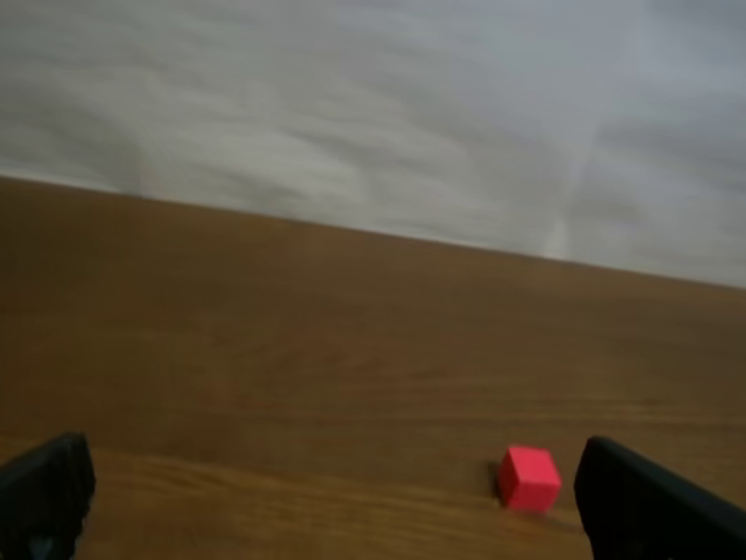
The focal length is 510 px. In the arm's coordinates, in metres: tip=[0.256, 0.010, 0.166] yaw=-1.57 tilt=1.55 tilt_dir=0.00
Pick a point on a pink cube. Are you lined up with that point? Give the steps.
Pink cube: pixel (527, 473)
Spot straight below the gripper: below the image
Gap right in the image: about 0.132 m
Gap up in the image: about 0.151 m
Image right, in the arm's axes = (cos(yaw), sin(yaw)) = (cos(-1.57), sin(-1.57)) = (0.001, -1.000)
Image up, in the arm's axes = (-sin(yaw), cos(yaw)) = (1.000, 0.001)
Move = gap right * image right + gap up * image up = 0.132 * (0.001, -1.000) + 0.151 * (1.000, 0.001) = (0.151, -0.132) m
Target = tip + move = (0.256, 0.010) + (0.151, -0.132) = (0.407, -0.122) m
Distance to move = sqrt(0.151^2 + (-0.132)^2) = 0.201 m
Lined up (within 0.02 m)? 0.201 >= 0.02, so no
